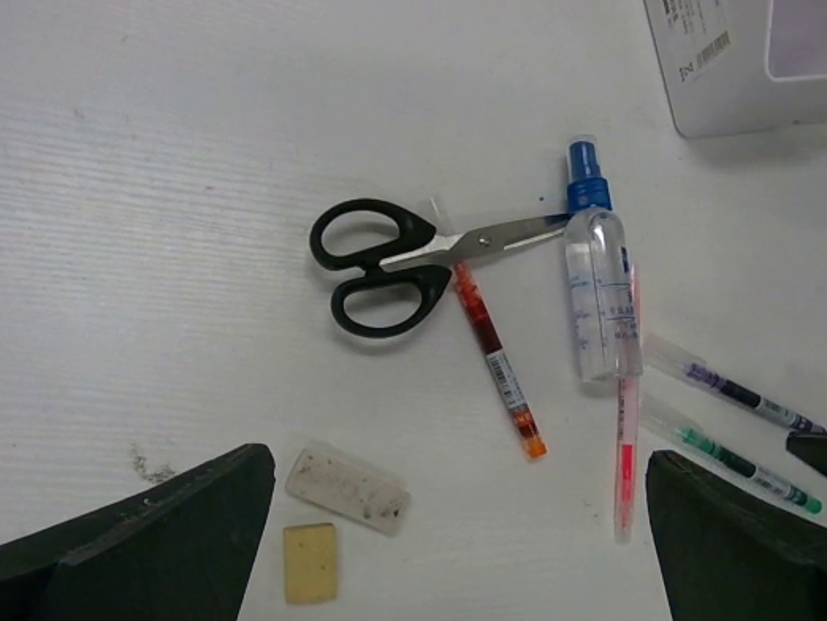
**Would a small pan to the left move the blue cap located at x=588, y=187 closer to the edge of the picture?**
yes

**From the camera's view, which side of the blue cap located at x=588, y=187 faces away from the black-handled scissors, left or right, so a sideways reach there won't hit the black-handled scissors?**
right

